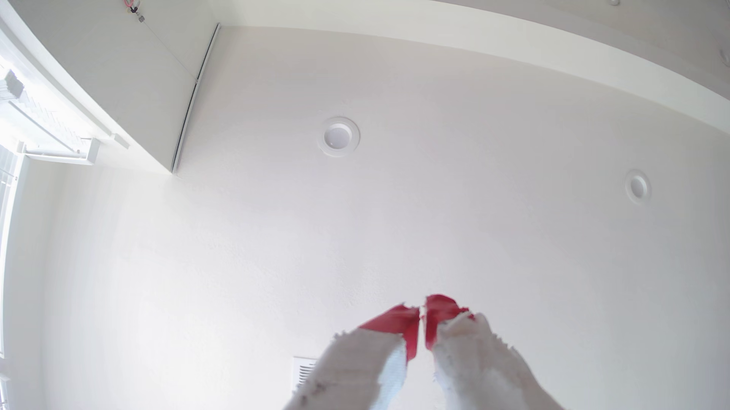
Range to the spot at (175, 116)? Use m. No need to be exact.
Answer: 0.90 meters
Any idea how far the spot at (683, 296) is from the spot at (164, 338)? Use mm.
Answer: 1198 millimeters
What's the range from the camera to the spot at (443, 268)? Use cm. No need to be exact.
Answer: 90 centimeters
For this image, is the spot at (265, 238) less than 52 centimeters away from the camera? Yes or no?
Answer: no
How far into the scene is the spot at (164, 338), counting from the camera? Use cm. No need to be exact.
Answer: 84 centimeters
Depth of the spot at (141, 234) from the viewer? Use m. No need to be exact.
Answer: 0.89 meters
